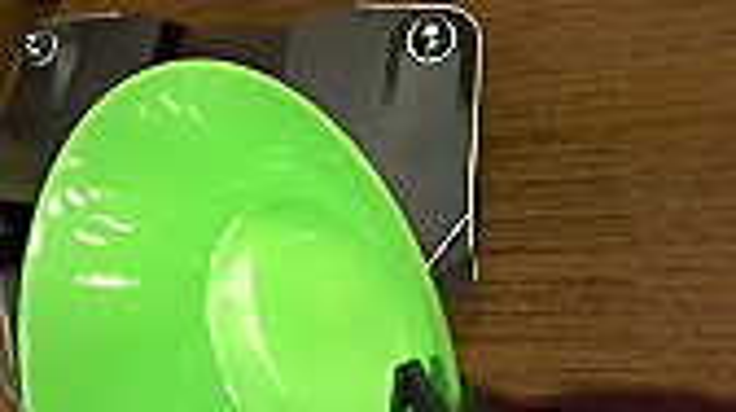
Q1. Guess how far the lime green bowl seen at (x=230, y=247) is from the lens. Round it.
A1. approx. 18 cm

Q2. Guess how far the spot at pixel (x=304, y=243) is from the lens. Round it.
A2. approx. 17 cm

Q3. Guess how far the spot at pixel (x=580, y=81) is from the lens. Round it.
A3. approx. 69 cm

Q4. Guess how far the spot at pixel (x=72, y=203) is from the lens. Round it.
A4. approx. 16 cm

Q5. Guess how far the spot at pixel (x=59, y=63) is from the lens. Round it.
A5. approx. 54 cm

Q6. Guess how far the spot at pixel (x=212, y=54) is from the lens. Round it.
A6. approx. 56 cm

